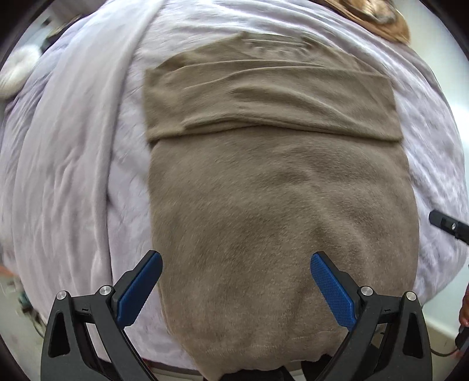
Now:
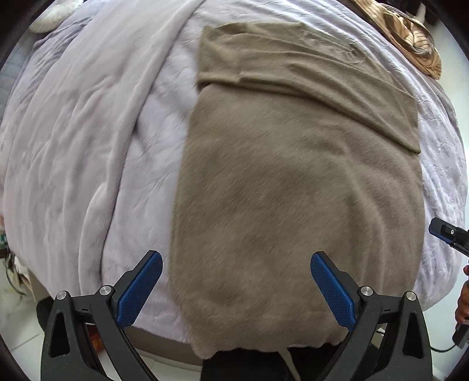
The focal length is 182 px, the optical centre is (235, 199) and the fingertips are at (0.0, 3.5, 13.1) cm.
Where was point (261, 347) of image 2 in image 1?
[260, 367]
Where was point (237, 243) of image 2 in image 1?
[213, 293]
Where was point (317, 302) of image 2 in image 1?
[300, 329]
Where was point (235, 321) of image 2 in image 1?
[228, 352]
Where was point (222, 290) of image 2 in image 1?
[210, 331]
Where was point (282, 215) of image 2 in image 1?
[249, 262]
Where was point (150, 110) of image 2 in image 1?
[115, 179]
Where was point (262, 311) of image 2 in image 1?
[249, 342]
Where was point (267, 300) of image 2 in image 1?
[251, 333]
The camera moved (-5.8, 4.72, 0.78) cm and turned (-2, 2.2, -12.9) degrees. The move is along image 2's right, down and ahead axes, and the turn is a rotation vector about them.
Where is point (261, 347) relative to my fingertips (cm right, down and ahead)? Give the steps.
In image 1: (260, 367)
Lens distortion: too large to triangulate
Depth by eye ~ 16.9 cm
Right of the camera ~ 3.2 cm
Down from the camera ~ 18.4 cm
From the fingertips = (right, down, depth) - fingertips = (3.2, 18.4, 16.9) - (0.0, 3.5, 13.1) = (3.2, 14.9, 3.8) cm
Between the fingers? no
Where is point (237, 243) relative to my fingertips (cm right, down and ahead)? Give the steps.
In image 1: (213, 293)
Lens distortion: too large to triangulate
Depth by eye ~ 18.3 cm
Right of the camera = (x - centre x) * depth / focal length = (237 - 235) * 18.3 / 182 = 0.2 cm
Down from the camera = (y - centre y) * depth / focal length = (243 - 199) * 18.3 / 182 = 4.4 cm
From the fingertips = (right, down, depth) - fingertips = (0.2, 4.4, 18.3) - (0.0, 3.5, 13.1) = (0.2, 0.9, 5.2) cm
Between the fingers? no
